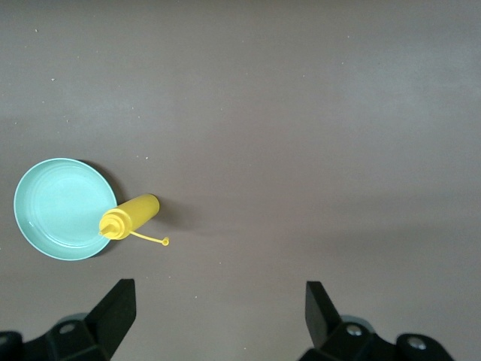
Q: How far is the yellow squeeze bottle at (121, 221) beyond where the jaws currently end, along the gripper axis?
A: Around 251 mm
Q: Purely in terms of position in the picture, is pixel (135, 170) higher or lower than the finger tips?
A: Higher
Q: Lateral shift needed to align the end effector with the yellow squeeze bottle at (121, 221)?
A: 160 mm to the left
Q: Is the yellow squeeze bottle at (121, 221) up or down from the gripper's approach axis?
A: Down
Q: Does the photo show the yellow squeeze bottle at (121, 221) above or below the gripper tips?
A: Above
